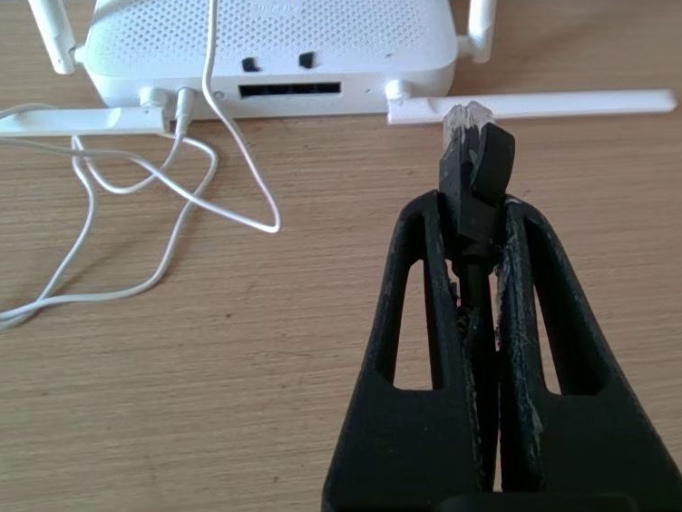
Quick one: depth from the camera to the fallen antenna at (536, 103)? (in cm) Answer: Estimated at 32.4 centimeters.
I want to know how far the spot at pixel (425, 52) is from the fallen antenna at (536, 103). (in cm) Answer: That's roughly 7.0 centimeters.
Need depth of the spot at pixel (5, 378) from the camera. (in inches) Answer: I'd estimate 11.1 inches.
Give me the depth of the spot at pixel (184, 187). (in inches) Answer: About 13.0 inches.
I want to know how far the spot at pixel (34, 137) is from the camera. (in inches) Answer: That's 13.8 inches.
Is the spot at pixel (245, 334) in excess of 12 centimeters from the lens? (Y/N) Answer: Y
